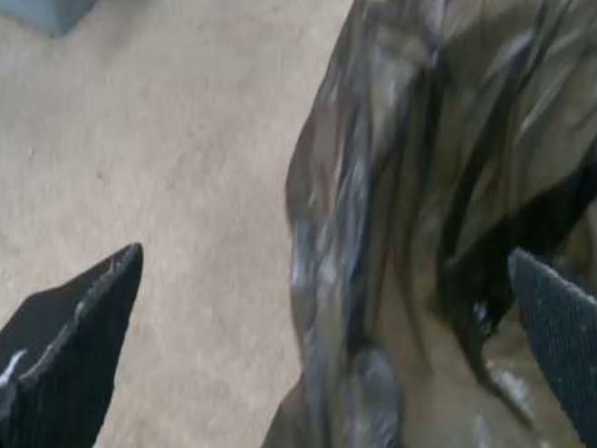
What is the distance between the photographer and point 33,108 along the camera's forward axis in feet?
1.470

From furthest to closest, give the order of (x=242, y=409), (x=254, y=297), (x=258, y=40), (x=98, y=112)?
(x=258, y=40) → (x=98, y=112) → (x=254, y=297) → (x=242, y=409)

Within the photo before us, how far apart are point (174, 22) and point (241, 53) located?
0.285ft

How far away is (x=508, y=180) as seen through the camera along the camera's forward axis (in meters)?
0.240

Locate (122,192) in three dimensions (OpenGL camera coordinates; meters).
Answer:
(-0.166, 0.022, -0.415)

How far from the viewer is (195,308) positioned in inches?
14.62

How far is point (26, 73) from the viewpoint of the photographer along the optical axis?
469 millimetres

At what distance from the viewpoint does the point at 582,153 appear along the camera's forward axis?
230mm

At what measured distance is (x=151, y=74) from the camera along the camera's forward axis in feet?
1.597

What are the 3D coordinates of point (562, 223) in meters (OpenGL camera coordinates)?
(0.150, 0.000, -0.261)

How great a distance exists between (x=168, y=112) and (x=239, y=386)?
0.237 metres

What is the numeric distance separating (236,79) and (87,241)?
8.30 inches

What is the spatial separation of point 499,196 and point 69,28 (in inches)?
18.67

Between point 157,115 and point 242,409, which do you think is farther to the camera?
point 157,115

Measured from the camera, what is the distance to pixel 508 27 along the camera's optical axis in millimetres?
173

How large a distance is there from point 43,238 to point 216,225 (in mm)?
154

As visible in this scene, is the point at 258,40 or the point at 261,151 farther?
the point at 258,40

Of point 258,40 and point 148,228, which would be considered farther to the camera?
point 258,40

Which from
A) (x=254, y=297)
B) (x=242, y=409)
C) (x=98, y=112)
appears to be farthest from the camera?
(x=98, y=112)

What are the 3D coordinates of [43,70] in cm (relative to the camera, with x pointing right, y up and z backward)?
(-27.5, 12.4, -47.3)

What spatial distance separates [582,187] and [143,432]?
0.305 meters

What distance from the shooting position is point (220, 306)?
0.376m

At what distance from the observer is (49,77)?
47.0cm
